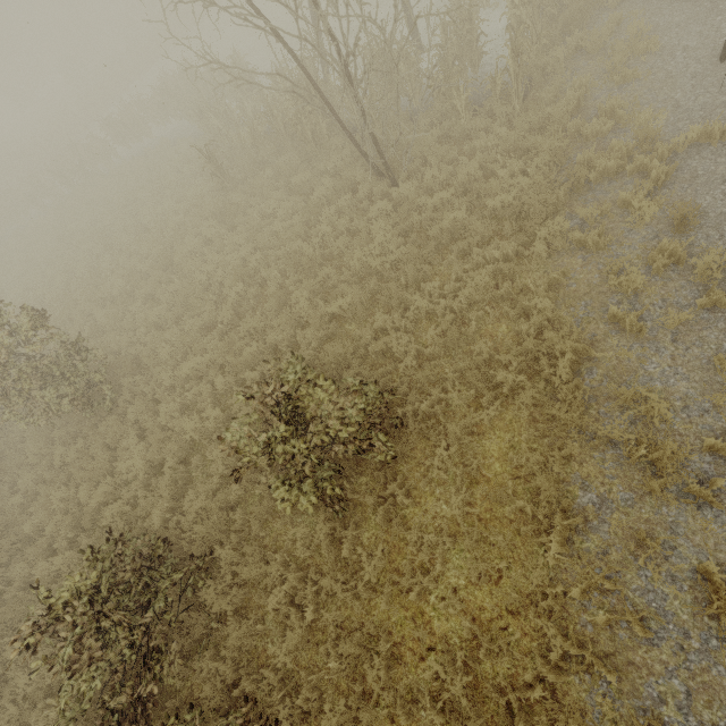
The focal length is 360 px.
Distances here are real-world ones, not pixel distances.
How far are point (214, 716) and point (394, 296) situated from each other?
7.28 m

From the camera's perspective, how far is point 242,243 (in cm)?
1112

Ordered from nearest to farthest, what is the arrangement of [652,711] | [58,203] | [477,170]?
[652,711], [477,170], [58,203]

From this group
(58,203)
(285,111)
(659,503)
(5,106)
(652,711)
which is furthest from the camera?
(5,106)

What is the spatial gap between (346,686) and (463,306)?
6283 millimetres

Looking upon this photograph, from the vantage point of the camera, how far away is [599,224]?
6.60 meters

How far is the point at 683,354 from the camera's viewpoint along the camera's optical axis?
16.8 ft

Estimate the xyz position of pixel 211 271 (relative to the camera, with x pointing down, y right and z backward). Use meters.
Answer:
(-2.78, -4.61, -11.04)

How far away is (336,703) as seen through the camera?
16.6 feet

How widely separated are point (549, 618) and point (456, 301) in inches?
197

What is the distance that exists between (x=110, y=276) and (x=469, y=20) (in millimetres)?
14542

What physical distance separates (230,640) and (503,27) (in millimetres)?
17371

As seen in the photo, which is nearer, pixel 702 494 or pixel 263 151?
pixel 702 494

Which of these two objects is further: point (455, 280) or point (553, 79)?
point (553, 79)

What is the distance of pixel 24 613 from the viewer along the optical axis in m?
7.64

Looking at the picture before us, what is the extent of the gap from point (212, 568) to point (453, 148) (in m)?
10.6

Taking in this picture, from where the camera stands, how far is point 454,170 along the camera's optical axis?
8836mm

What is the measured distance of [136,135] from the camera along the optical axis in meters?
21.4

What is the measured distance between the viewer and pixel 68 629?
197 inches

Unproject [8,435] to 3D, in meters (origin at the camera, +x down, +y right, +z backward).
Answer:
(2.30, -11.31, -11.58)

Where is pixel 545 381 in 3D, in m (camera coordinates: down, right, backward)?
(0.30, 2.94, -5.87)

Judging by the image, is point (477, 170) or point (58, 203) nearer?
point (477, 170)
